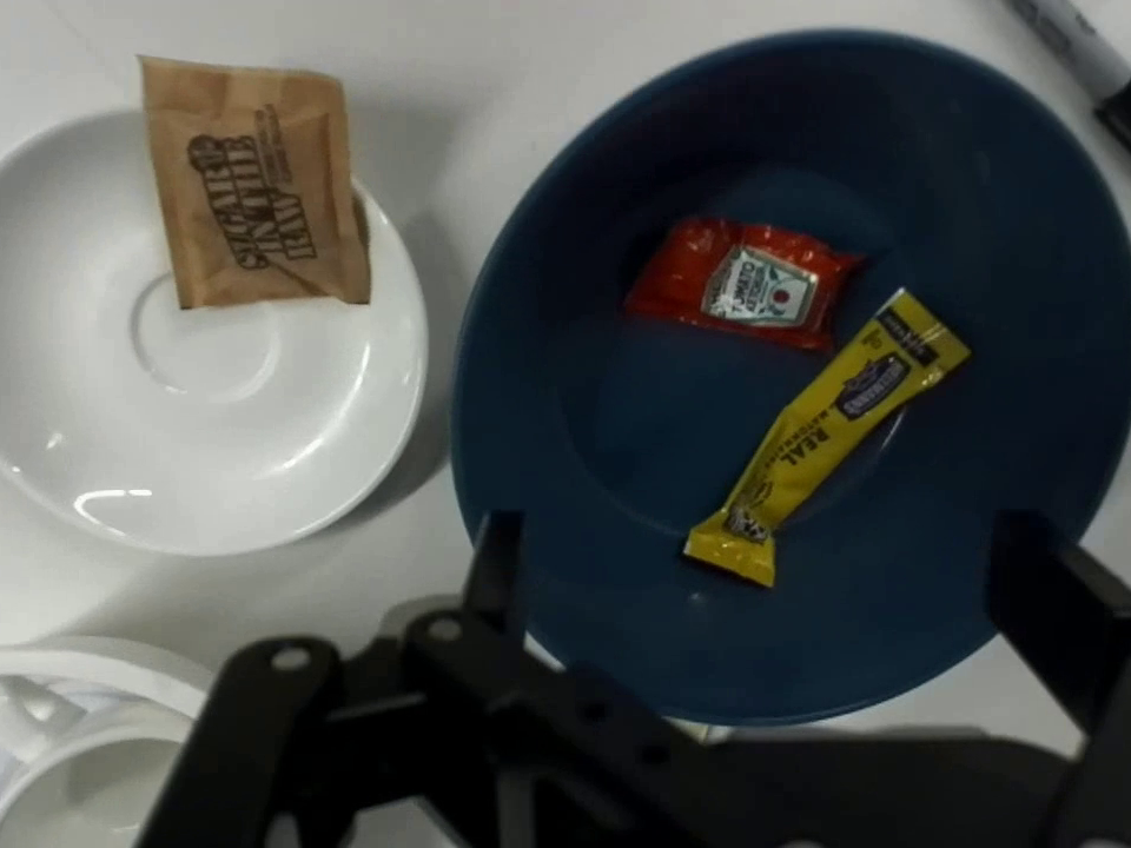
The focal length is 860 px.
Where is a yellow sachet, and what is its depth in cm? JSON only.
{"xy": [825, 435], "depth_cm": 27.4}
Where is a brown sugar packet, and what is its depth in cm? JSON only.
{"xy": [260, 184], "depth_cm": 21.5}
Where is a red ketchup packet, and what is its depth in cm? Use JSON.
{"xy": [743, 282], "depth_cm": 25.6}
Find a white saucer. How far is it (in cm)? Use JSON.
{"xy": [194, 461], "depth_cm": 24.8}
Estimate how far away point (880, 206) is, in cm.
25.9
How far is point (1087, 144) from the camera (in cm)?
27.5
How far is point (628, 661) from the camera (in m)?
0.243
